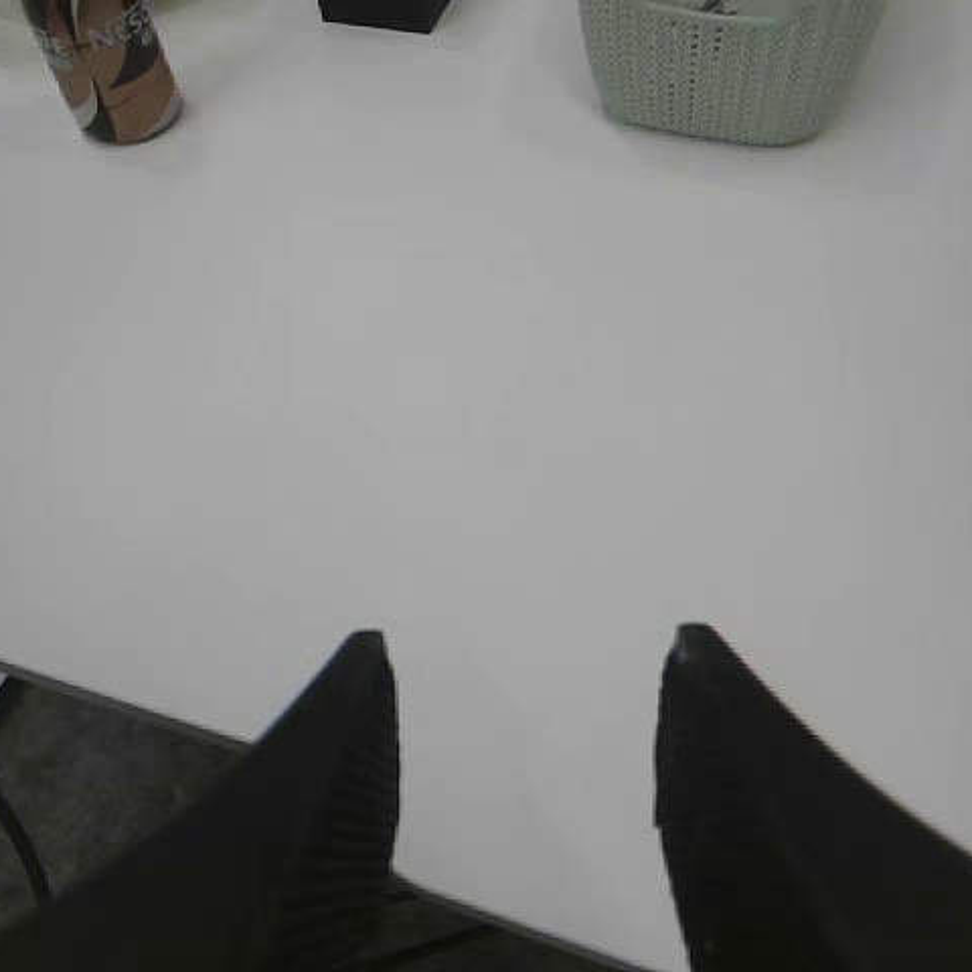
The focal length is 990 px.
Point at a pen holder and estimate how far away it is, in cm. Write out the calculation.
Position in the image: (758, 71)
Opposite edges: (594, 72), (855, 72)
Apparent size = 855 - 594 = 261 px
Actual size: about 12.8 cm
Distance from the camera = focal length * actual size / apparent size = 990 * 12.8 / 261 = 48.6 cm
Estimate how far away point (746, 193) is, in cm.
49.9
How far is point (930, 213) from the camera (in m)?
0.482
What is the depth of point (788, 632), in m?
0.358
